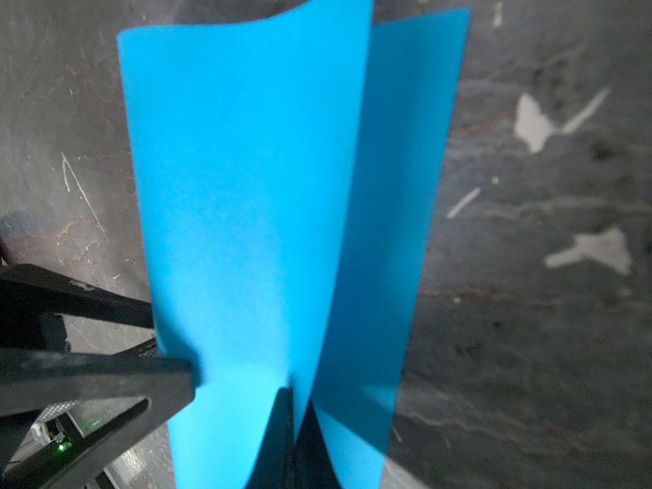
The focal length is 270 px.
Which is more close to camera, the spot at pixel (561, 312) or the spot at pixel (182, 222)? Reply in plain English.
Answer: The spot at pixel (561, 312), it seems.
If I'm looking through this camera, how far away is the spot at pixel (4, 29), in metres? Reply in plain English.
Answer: It's 0.167 m away.
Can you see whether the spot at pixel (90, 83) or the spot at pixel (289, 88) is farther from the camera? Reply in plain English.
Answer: The spot at pixel (90, 83).
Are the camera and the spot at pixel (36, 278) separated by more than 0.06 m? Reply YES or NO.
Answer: YES
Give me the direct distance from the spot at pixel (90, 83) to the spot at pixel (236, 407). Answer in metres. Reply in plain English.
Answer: approx 0.163 m
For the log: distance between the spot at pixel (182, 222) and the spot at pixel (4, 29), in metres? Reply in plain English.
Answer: About 0.232 m apart.
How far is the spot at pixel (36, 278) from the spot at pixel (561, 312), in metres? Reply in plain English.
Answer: Best guess: 0.173 m.
